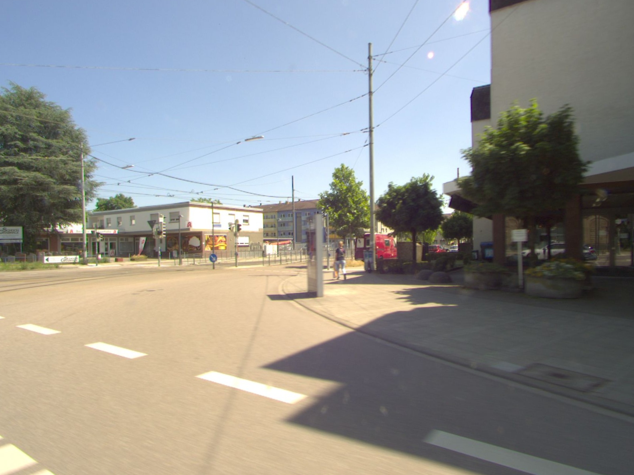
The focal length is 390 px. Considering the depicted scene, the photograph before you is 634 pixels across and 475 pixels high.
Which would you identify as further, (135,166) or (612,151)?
(135,166)

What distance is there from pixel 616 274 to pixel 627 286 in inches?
89.3

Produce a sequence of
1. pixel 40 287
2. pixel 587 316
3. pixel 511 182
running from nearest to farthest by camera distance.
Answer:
pixel 587 316 → pixel 511 182 → pixel 40 287

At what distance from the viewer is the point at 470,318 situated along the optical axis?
7487mm

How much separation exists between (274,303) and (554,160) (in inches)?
306

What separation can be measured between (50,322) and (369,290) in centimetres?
824

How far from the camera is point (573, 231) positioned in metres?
13.8

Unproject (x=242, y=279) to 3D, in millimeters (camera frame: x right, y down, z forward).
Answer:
(-3625, 1963, 19230)

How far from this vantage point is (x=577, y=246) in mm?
13740

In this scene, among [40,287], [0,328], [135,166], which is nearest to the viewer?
[0,328]

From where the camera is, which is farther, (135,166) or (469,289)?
(135,166)

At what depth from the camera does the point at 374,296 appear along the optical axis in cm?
1102

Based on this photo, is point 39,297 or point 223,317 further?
point 39,297

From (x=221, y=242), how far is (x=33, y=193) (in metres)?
21.5

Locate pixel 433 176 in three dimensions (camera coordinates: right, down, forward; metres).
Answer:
(12.78, -6.42, 42.72)

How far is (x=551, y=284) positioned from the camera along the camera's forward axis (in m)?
8.93

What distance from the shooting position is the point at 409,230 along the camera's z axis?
18.8m

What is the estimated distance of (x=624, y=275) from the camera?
13.1 metres

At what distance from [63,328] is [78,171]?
41.9 meters

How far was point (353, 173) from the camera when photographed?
93.9ft

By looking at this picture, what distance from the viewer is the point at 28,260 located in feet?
113

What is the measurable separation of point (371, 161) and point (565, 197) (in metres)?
12.8

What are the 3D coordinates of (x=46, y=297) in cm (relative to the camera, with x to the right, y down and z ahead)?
(-871, 185, 1288)
